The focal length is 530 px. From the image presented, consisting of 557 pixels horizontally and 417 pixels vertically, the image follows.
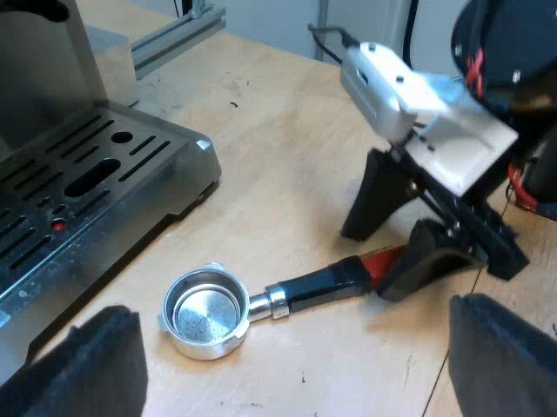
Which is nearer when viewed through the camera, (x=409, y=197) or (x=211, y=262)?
(x=409, y=197)

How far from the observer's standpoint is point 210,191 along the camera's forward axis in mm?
516

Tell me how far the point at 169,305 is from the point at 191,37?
1.591ft

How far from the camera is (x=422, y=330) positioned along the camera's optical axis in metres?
0.41

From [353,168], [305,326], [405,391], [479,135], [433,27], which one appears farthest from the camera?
[433,27]

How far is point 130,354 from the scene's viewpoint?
0.358ft

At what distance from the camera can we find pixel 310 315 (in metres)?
0.41

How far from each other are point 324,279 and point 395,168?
0.10 meters

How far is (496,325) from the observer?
0.10 meters

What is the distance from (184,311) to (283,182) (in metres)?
0.20

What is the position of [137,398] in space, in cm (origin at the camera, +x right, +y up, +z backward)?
(-3.2, -3.8, -11.3)

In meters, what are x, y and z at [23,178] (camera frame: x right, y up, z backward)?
(-0.211, 0.035, -0.429)

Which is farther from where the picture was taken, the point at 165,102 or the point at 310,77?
the point at 310,77

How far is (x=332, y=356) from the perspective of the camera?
0.39 meters

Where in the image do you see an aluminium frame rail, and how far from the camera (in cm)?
(174, 35), 71.2 cm

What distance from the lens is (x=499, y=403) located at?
3.87 inches

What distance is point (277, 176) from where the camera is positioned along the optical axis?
0.54m

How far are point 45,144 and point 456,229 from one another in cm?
35.1

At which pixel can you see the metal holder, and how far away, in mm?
(205,313), 387 mm
